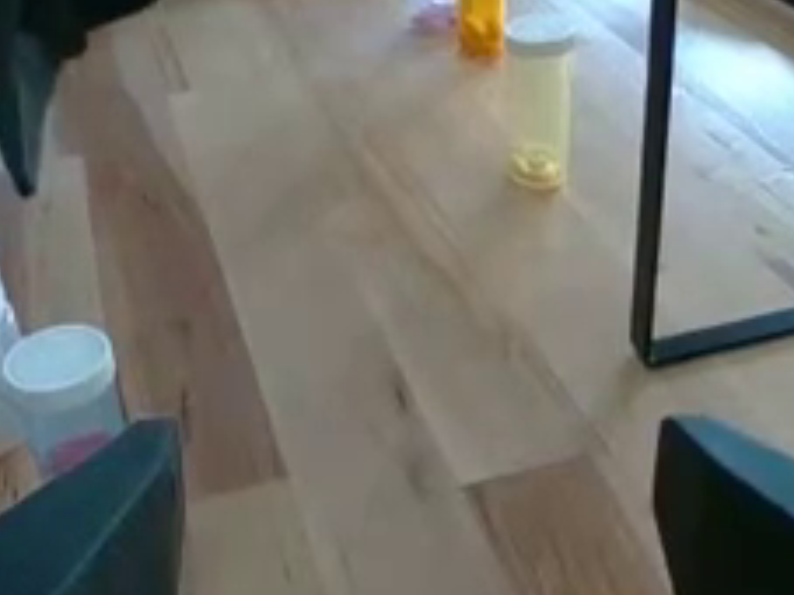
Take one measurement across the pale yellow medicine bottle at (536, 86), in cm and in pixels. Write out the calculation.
Actual size ≈ 6.6 cm
Edges: (534, 187), (539, 15)
Size in pixels = √((539 − 534)² + (187 − 15)²) = 172 px
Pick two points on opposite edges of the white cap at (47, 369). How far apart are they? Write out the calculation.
Actual size ≈ 2.7 cm
Edges: (5, 369), (113, 369)
Size in pixels = 113 − 5 = 108 px
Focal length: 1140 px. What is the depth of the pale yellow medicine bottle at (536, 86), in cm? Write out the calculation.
Distance = focal length × actual size / size in pixels = 1140 × 6.6 / 172 = 43.7 cm
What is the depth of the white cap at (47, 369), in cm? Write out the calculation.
Distance = focal length × actual size / size in pixels = 1140 × 2.7 / 108 = 28.5 cm
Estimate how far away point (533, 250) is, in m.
0.408
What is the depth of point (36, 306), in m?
0.403
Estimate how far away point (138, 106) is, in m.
0.541
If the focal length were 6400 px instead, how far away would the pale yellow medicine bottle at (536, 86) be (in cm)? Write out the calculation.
Distance = focal length × actual size / size in pixels = 6400 × 6.6 / 172 = 245.6 cm
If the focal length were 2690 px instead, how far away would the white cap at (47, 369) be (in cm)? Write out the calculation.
Distance = focal length × actual size / size in pixels = 2690 × 2.7 / 108 = 67.3 cm
